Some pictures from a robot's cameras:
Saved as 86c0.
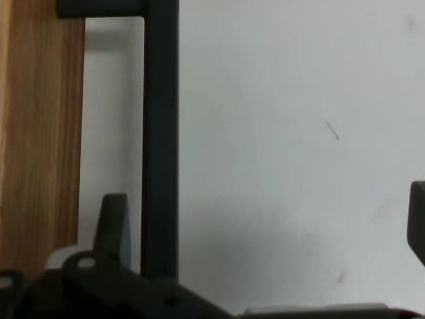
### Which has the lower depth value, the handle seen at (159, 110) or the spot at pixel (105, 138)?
the handle seen at (159, 110)

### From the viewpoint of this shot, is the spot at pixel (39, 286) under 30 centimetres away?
yep

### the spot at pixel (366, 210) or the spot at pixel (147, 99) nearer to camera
the spot at pixel (147, 99)

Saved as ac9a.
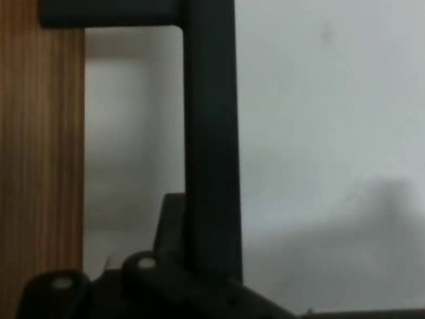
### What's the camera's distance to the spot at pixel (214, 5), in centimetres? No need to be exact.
16 centimetres

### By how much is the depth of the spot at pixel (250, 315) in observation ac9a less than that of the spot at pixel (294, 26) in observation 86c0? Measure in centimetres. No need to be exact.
22 centimetres

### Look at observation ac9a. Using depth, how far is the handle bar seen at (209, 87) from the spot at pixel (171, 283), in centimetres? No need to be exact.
5 centimetres

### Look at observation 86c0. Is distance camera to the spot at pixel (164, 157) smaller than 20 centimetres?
nope

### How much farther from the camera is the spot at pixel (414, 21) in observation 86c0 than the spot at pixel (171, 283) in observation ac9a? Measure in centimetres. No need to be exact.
21 centimetres

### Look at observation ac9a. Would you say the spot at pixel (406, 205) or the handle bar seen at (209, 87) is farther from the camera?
the spot at pixel (406, 205)

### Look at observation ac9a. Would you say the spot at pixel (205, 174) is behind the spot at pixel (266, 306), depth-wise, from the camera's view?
yep

